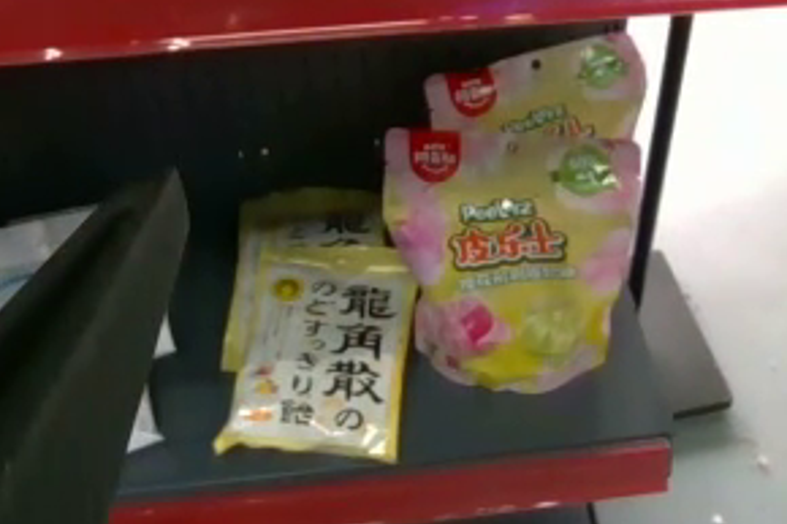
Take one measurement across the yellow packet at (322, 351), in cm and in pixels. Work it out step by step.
Physical span ≈ 12.0 cm
Opposite edges: (250, 344), (401, 360)
Span in the image = √((401 - 250)² + (360 - 344)²) = 152 px
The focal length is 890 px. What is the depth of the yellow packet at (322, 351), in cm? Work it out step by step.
Distance = focal length × physical span / span in the image = 890 × 12.0 / 152 = 70.3 cm
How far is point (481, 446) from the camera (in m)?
0.672
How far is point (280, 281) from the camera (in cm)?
74.6
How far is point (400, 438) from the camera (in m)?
0.673
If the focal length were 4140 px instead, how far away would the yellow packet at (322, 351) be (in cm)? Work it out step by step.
Distance = focal length × physical span / span in the image = 4140 × 12.0 / 152 = 326.8 cm
